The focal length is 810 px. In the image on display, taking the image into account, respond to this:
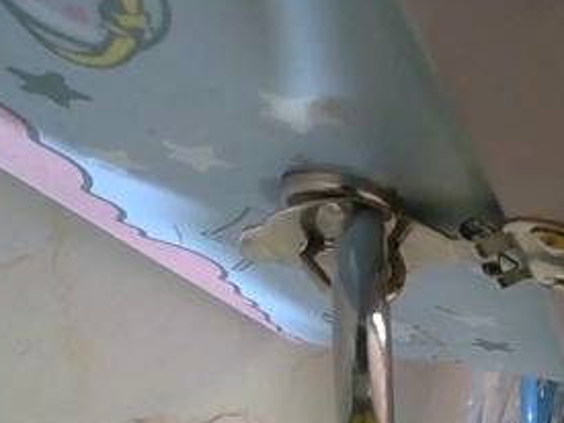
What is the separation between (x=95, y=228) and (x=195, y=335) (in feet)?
0.114

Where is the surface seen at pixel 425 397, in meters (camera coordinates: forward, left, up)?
(0.274, -0.050, -0.064)

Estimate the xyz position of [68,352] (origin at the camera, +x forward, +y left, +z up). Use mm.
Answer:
(119, 30, -20)

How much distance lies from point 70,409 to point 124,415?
0.013 meters

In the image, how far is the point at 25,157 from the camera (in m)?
0.095

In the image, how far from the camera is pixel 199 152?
83 millimetres

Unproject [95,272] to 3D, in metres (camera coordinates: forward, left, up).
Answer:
(0.122, 0.027, -0.009)

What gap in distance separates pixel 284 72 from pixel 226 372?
0.335 ft

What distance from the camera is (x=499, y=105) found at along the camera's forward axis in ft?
0.197

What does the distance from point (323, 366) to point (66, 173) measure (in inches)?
4.43

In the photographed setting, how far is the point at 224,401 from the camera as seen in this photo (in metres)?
0.158

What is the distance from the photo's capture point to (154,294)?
135 millimetres

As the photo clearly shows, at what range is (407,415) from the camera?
0.258 metres

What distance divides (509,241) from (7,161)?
0.058 meters

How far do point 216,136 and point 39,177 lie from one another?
0.105 feet

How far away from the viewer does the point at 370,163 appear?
0.075m

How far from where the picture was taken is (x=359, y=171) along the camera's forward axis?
3.03 inches

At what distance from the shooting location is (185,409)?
5.78 inches
